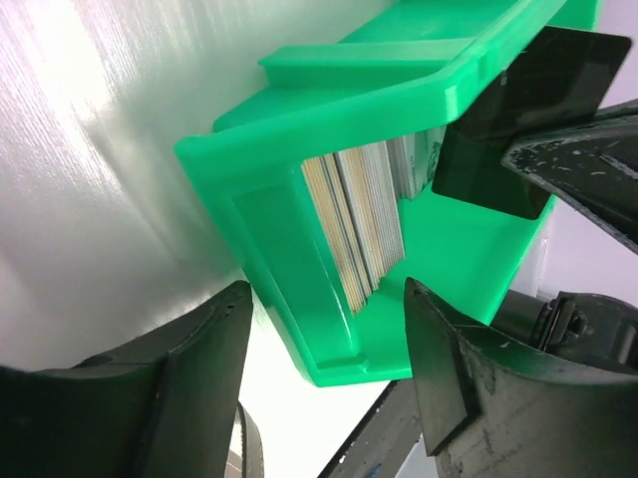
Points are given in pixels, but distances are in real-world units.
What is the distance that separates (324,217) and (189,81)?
6.2 cm

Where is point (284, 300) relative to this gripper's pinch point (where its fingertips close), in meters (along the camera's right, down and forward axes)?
(-0.015, 0.002, -0.012)

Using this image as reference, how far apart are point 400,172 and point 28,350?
0.178 m

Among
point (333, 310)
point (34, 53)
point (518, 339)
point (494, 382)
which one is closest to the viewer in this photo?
point (494, 382)

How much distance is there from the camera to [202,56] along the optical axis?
0.396 ft

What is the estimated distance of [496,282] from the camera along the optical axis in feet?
0.574

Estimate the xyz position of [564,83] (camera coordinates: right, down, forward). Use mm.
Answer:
(98, -64, 157)

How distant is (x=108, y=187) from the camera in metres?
0.110

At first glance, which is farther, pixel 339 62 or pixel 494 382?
pixel 339 62

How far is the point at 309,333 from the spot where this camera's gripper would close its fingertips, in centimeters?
1.8

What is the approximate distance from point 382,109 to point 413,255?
4.57 inches

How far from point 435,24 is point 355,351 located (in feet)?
0.422

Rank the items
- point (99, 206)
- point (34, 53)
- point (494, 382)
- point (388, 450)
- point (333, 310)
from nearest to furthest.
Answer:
point (494, 382) < point (34, 53) < point (99, 206) < point (333, 310) < point (388, 450)

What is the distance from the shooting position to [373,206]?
0.534 feet

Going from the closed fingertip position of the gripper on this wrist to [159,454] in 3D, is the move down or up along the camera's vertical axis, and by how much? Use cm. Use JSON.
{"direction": "down", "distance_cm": 2.1}

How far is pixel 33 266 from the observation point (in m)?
0.101

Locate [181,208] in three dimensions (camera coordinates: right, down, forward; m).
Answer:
(-0.048, -0.010, 0.130)

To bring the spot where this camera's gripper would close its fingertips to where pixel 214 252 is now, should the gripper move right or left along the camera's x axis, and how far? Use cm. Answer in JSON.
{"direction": "left", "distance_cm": 4.2}

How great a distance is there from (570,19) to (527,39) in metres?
0.085

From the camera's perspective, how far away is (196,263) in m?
0.141

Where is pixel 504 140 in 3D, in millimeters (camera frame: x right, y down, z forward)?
(83, -45, 178)

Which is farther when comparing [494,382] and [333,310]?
[333,310]

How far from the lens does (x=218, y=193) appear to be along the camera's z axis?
110 millimetres

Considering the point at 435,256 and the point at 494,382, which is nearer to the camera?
the point at 494,382

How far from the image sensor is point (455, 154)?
192 millimetres

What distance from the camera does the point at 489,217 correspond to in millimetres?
207

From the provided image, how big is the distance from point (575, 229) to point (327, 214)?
617mm
